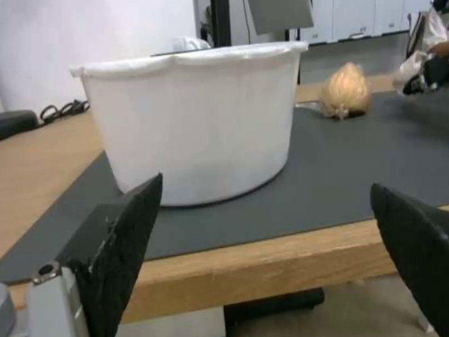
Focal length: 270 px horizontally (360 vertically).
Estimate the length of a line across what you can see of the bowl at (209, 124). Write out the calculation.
Physical size: about 17.2 cm
Edge pixels: (102, 139), (292, 114)
Size in pixels = sqrt((292 - 102)^2 + (139 - 114)^2) = 192 px
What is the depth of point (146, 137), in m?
0.207
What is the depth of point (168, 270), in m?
0.188
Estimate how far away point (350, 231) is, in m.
0.198
